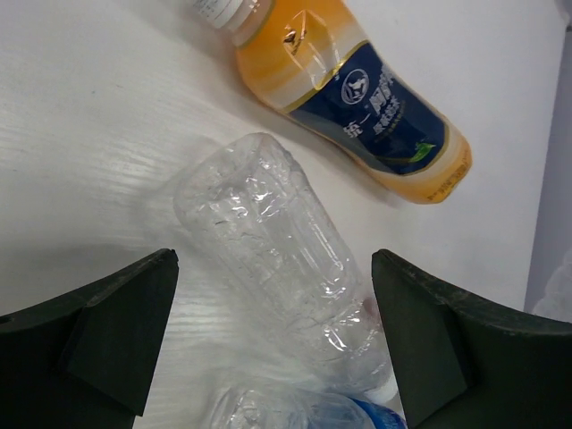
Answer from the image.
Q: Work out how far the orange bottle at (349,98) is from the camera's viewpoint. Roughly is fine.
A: Approximately 173 millimeters.
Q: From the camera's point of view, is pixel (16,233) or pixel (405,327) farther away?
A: The farther one is pixel (16,233).
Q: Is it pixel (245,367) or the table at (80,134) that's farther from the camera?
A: Probably pixel (245,367).
